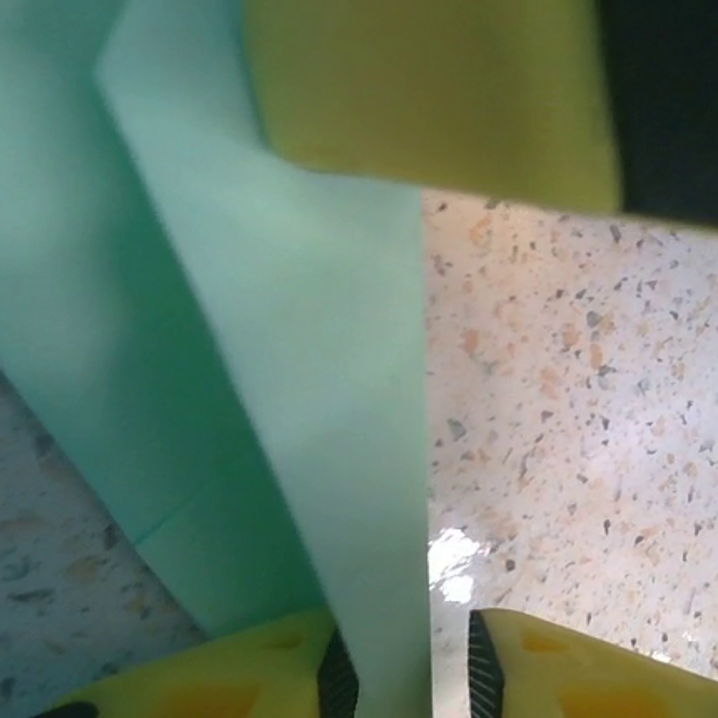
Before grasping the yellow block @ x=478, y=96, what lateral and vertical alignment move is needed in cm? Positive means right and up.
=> [0.4, 7.1]
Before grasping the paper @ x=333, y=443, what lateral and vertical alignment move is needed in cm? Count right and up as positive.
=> [-1.1, 2.7]
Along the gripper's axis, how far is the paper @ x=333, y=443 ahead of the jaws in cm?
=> 0.9
